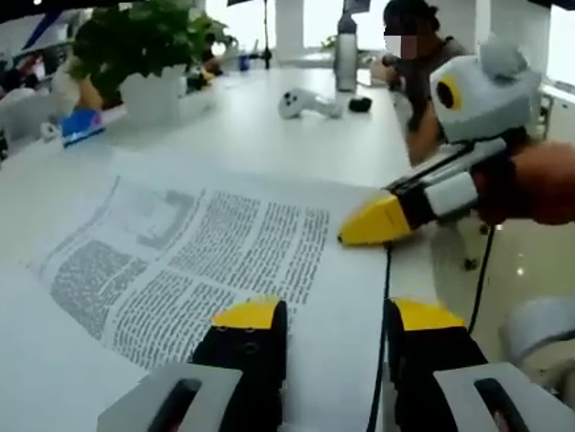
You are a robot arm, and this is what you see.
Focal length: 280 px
If you measured straight from point (437, 81) to point (338, 398) with a ruler, what would you get, in cm? -> roughly 21.9cm
Distance of point (306, 33) relative to point (346, 379), in cm? -> roughly 537.2cm
For this photo, is point (306, 33) or point (338, 398) closer to the camera? -> point (338, 398)
How much distance lies between point (420, 243) and point (252, 15), point to point, in cm? -> roughly 507.4cm
whats closer to the camera point (252, 15) or point (346, 379) -> point (346, 379)
What margin of depth does point (377, 105) have over point (437, 81), in cm? -> roughly 44.9cm
How far away from the viewer does point (420, 243) sit, in cm? -> roughly 20.3cm
